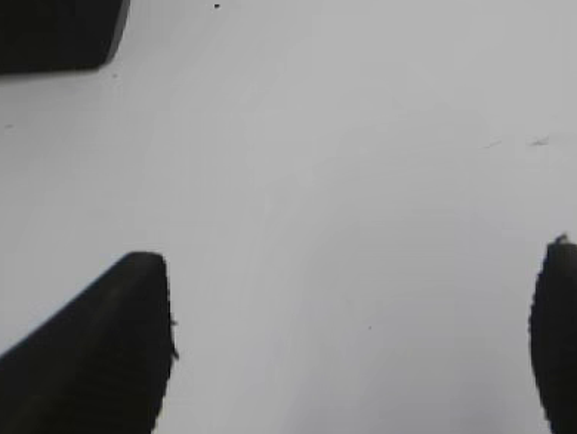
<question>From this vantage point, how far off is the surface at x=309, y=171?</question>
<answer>38.5 cm.</answer>
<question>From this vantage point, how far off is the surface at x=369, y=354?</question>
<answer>33.9 cm.</answer>
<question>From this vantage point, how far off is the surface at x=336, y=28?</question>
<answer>42.8 cm.</answer>
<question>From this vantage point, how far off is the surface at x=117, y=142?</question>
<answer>40.0 cm.</answer>
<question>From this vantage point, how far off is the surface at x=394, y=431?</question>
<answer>32.4 cm.</answer>
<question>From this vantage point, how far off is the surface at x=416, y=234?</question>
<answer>36.4 cm.</answer>
